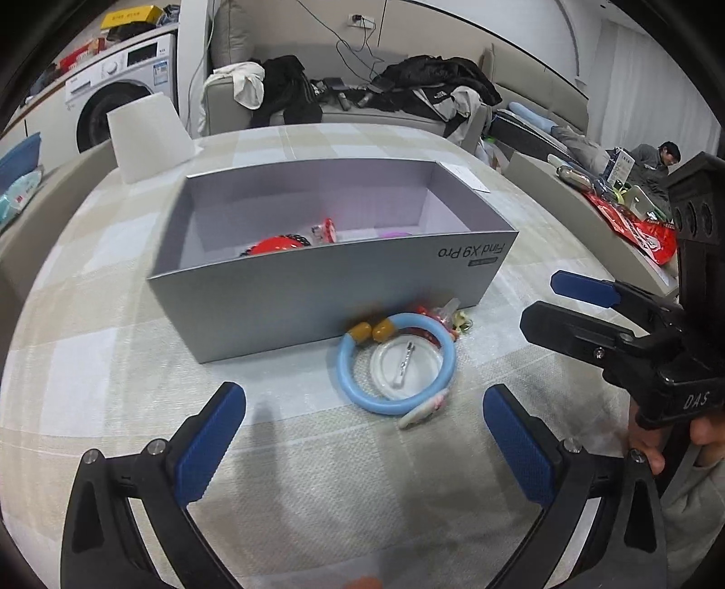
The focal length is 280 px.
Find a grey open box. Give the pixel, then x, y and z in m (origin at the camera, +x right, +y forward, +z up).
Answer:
(317, 290), at (-0.019, 0.118, 0.008)

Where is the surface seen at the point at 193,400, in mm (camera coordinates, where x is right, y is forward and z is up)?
(-85, 116, -45)

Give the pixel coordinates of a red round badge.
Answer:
(272, 247)

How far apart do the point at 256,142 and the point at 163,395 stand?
39.6 centimetres

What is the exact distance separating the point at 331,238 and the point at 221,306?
0.100 m

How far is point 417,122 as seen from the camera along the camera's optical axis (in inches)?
42.19

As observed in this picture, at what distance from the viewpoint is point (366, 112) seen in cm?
99.4

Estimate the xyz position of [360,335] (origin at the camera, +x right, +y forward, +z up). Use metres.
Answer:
(-0.001, 0.141, -0.013)

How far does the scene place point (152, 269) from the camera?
0.084 m

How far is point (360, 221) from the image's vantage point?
0.696 ft

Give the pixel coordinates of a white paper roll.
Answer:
(147, 136)

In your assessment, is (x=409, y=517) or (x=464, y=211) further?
(x=464, y=211)

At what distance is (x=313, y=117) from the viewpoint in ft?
2.981

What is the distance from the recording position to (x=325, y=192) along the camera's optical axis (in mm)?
183

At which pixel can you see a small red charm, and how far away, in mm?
(327, 229), 183 mm

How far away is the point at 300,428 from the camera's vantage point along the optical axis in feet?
0.387

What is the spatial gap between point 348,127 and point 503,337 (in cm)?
47.7

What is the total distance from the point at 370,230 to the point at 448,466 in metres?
0.178

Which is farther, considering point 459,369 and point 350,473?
point 459,369

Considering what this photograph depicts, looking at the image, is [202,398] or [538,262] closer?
[202,398]

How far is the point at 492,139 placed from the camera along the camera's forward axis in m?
1.587

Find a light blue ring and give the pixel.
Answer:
[397,363]
